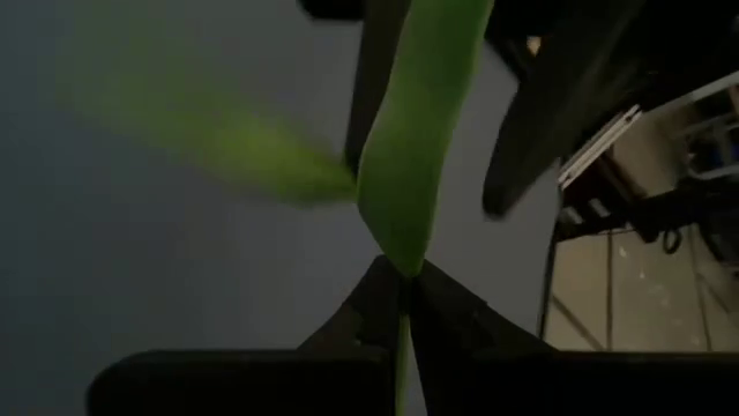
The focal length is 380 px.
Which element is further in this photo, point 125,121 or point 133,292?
point 125,121

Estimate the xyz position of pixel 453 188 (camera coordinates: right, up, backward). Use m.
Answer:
(0.085, 0.024, -0.390)

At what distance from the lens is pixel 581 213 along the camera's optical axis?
0.704 metres

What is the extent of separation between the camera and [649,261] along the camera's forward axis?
309.7cm

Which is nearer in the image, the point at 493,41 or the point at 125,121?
the point at 125,121

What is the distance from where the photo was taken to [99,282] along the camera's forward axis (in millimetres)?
186

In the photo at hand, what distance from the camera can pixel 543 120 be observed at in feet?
0.286

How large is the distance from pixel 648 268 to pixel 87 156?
12.405 ft

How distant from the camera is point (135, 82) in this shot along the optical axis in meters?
0.229

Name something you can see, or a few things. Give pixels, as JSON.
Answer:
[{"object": "leaf", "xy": [418, 128]}, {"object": "flower stem", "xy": [403, 351]}]

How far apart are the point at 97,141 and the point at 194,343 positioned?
0.408 feet

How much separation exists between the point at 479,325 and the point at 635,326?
317.4 centimetres

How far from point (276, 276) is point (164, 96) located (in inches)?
5.34

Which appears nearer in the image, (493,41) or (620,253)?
(493,41)

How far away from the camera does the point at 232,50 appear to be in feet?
0.916

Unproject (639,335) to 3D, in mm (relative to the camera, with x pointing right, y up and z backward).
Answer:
(1842, -854, -2550)

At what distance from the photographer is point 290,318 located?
0.789ft

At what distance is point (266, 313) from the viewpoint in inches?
9.11
